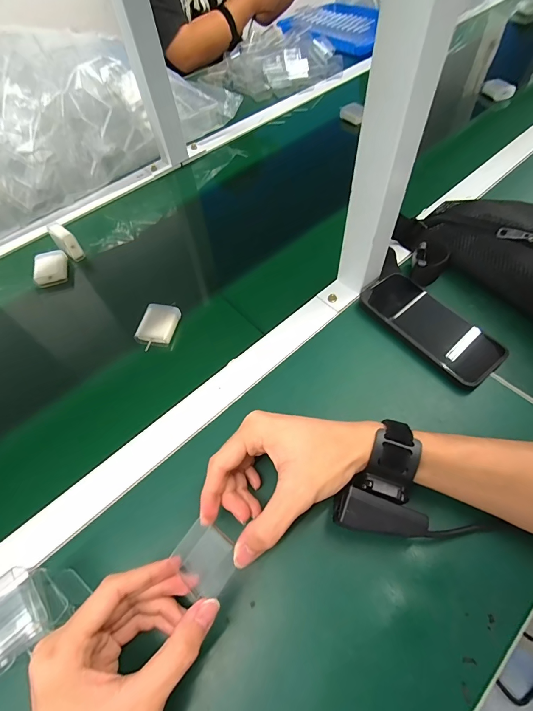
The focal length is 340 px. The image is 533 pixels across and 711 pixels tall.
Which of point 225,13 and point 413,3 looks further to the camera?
point 225,13

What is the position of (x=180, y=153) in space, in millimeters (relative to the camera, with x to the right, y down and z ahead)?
(-158, -373, 629)

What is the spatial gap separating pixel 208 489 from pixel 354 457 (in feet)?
0.394

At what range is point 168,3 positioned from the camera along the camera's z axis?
890 millimetres

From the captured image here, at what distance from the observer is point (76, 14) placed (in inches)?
43.31

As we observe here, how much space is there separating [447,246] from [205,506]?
412 millimetres

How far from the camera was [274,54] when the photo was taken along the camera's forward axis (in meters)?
0.780

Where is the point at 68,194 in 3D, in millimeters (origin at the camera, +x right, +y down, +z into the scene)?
(-332, -270, 572)

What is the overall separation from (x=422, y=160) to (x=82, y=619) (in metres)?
2.051

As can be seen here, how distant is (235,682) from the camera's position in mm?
252

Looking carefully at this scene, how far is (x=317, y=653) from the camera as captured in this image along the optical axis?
25.7cm

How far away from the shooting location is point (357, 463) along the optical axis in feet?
0.884

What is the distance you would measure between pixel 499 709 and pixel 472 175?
2.426 ft

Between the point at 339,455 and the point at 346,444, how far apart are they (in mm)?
14

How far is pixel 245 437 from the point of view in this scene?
0.906ft

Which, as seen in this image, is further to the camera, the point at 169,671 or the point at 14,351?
the point at 14,351

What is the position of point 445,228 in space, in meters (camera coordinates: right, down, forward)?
(0.234, -0.165, 0.444)

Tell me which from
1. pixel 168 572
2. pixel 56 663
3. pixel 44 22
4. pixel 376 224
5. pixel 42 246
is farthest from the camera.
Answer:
pixel 44 22

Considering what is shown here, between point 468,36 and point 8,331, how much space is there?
80.54 inches

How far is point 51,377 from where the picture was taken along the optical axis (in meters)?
1.717

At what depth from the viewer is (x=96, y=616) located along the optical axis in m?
0.222

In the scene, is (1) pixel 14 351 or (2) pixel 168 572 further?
(1) pixel 14 351

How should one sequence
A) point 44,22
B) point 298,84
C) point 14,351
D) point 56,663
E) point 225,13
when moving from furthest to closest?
point 14,351
point 44,22
point 225,13
point 298,84
point 56,663
